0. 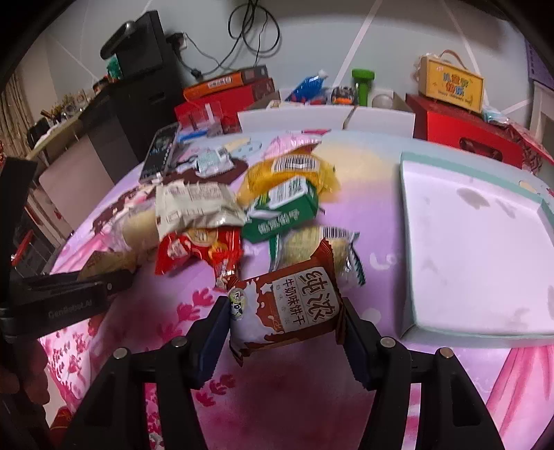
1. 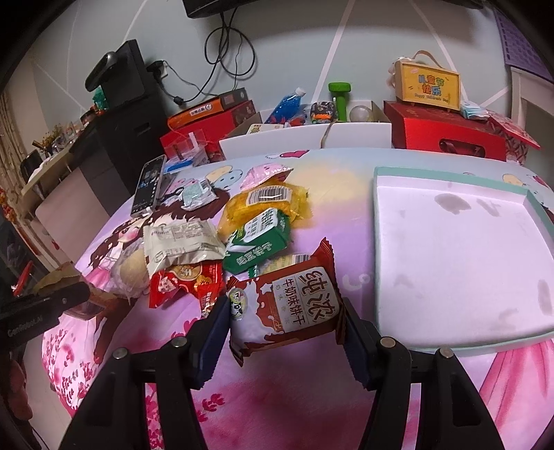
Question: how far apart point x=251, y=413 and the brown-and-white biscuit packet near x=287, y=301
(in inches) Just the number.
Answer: 3.8

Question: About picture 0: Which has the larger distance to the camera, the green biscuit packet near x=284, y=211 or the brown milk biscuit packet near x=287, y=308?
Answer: green biscuit packet

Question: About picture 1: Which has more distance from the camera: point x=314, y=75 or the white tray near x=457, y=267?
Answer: point x=314, y=75

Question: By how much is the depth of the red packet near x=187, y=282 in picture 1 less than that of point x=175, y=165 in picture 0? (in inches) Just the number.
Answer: 7.7

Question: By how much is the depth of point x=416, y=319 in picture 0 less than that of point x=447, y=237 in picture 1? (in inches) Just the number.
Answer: 3.0

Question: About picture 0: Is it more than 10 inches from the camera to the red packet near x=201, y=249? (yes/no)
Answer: No

